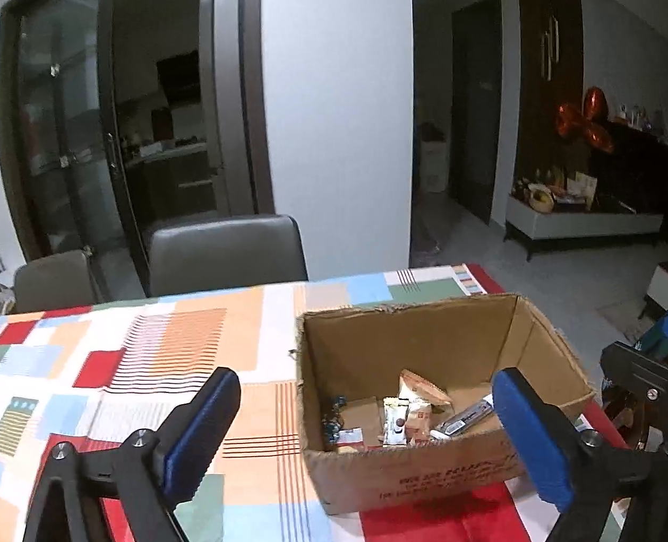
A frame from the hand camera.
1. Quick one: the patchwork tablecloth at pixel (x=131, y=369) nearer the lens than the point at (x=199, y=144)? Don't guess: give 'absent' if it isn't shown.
Yes.
